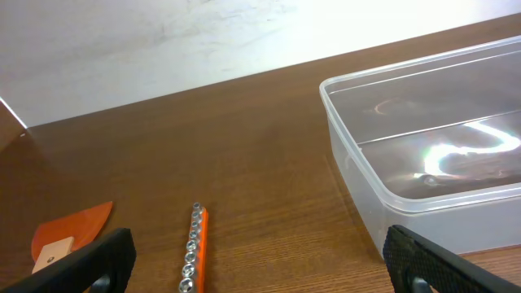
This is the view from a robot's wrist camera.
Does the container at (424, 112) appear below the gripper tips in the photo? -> No.
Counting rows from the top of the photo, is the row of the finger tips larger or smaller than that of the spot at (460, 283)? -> Smaller.
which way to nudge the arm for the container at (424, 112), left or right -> Right.
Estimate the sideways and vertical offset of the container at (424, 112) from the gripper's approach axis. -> Right by 0.202 m, then down by 0.033 m.
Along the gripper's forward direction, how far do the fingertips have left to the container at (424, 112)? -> About 0.241 m.
